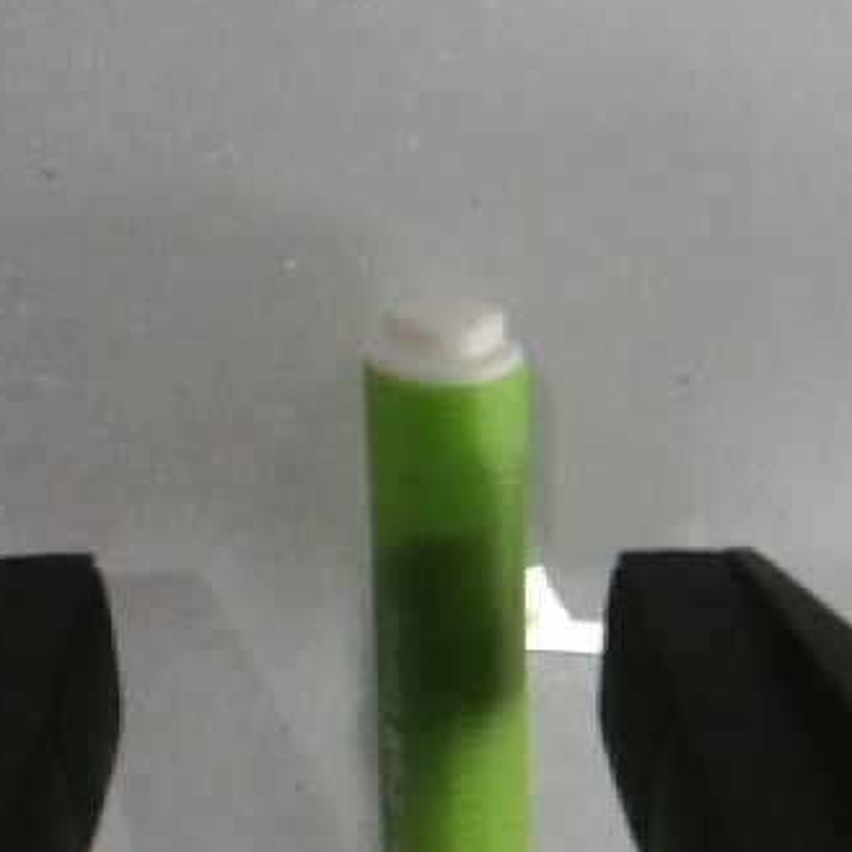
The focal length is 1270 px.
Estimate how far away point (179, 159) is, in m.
0.131
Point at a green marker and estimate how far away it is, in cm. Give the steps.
Location: (449, 384)
Endpoints: (376, 633), (524, 633)
Apparent span = 524 - 376 = 148 px
Actual span ≈ 1.5 cm
Distance = focal length * actual span / apparent span = 1270 * 1.5 / 148 = 12.9 cm
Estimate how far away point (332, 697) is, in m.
0.143
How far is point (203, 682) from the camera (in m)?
0.143
